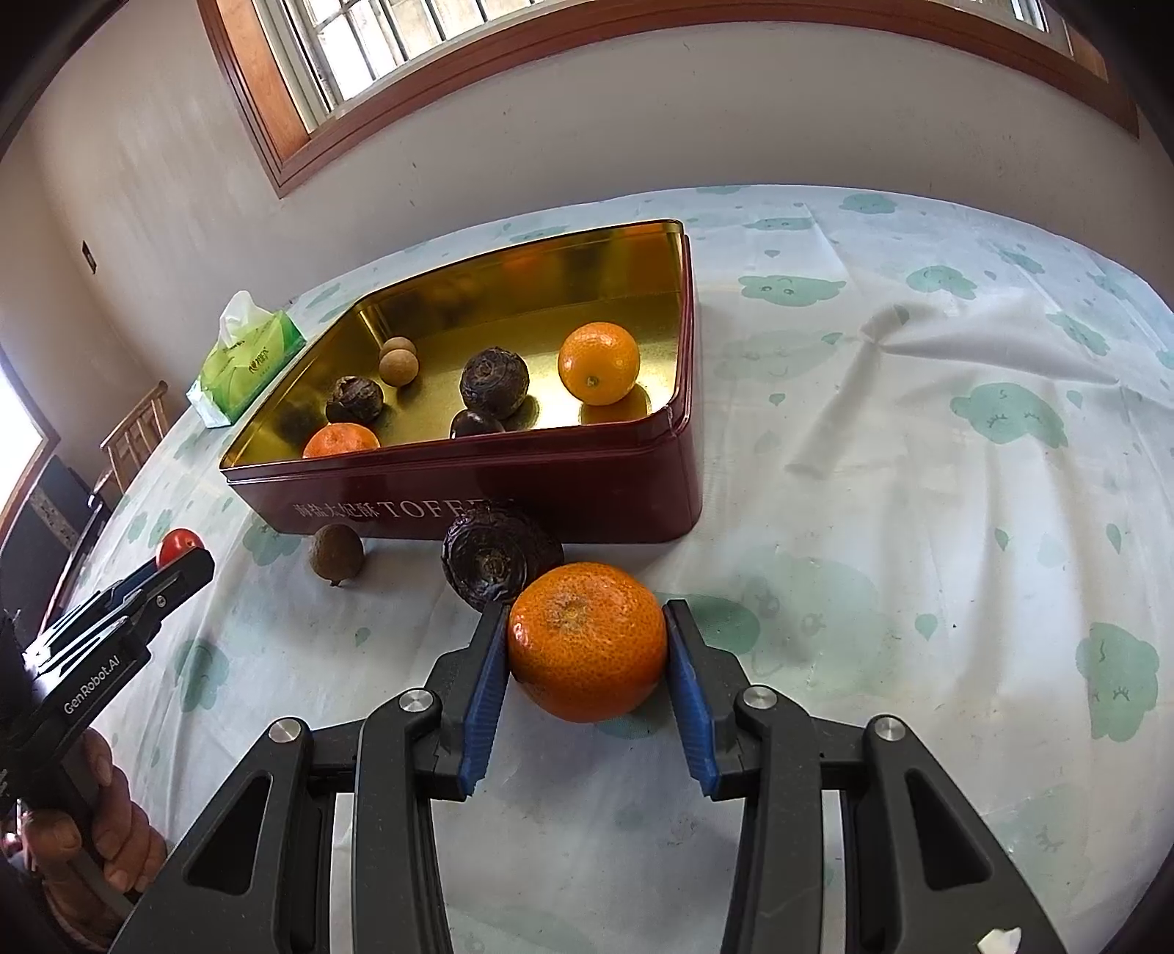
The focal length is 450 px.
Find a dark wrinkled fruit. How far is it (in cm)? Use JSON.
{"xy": [491, 558], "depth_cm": 13.1}
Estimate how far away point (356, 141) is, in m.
0.520
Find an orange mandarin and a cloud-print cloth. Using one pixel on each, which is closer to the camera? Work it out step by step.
Orange mandarin: at (588, 640), depth ≈ 9.6 cm
Cloud-print cloth: at (917, 477), depth ≈ 13.2 cm
Compare the depths: 9.6 < 13.2
Closer: orange mandarin
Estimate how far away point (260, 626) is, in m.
0.172
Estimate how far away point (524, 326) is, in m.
0.272
